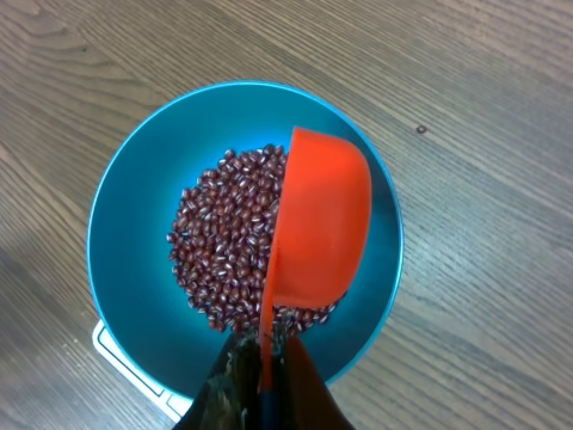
**Is the gap between the camera and the spot at (166, 34) smaller than 790 mm?**
yes

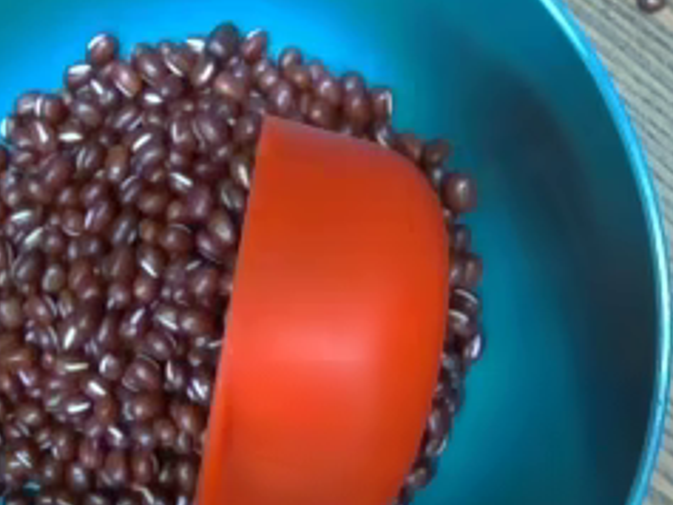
**Is the gap between the camera and the spot at (200, 239) smaller than 120 mm?**
no

